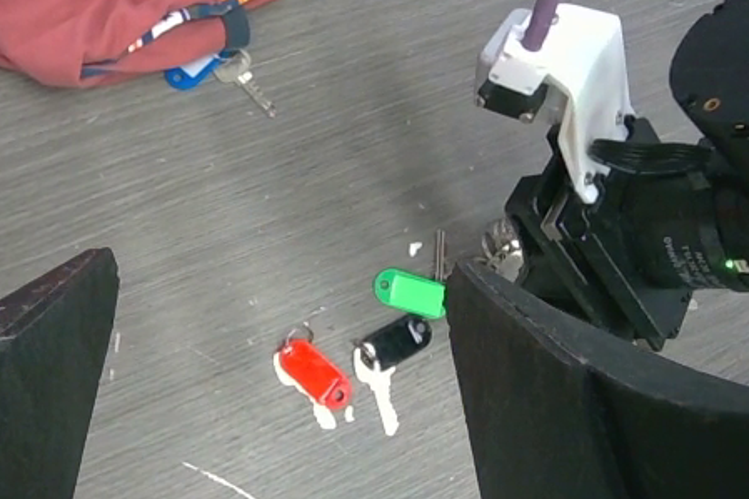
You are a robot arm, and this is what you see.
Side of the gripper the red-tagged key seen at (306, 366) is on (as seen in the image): right
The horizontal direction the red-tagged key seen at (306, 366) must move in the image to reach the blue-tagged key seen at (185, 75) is left.
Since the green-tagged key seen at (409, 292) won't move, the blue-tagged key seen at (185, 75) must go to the right in the image to meet it.
